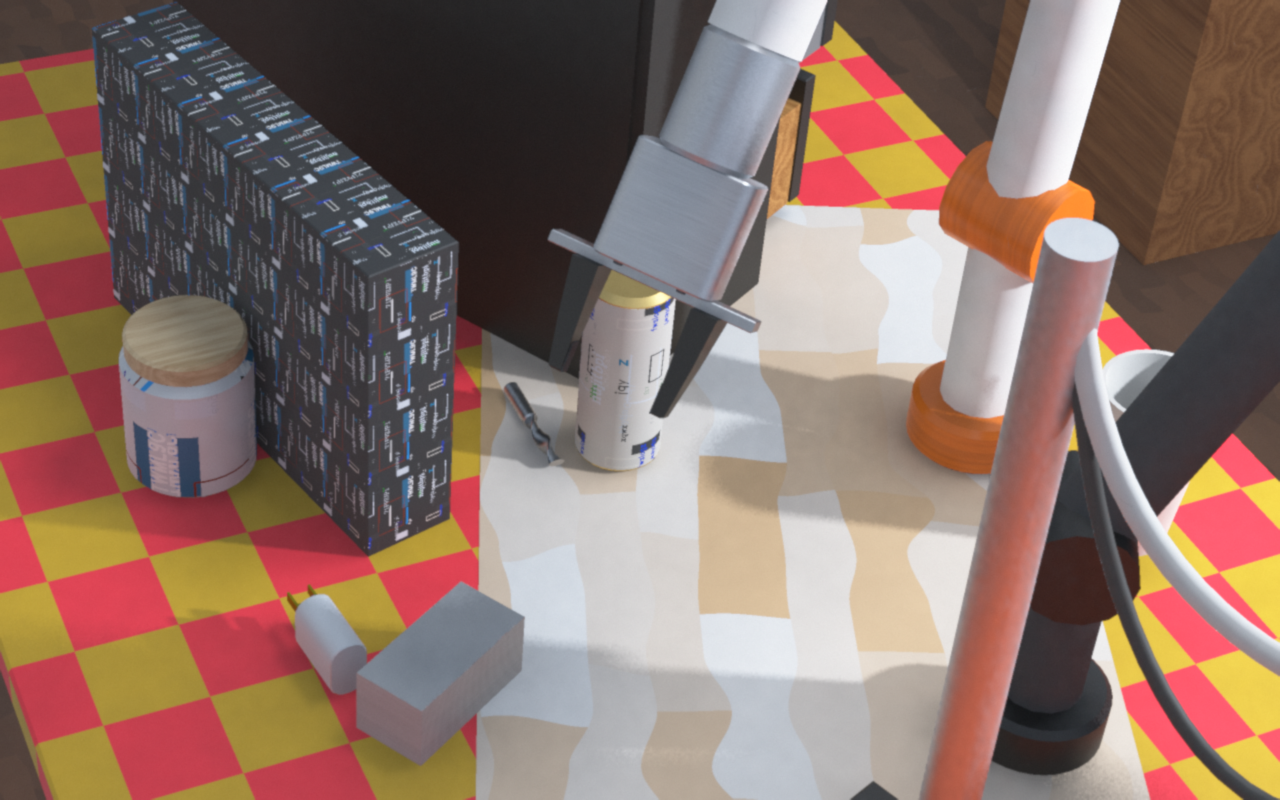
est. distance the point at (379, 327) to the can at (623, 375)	0.6 ft.
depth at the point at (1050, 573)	4.0 ft.
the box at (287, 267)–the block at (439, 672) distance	0.8 ft.
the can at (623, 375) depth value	4.7 ft.
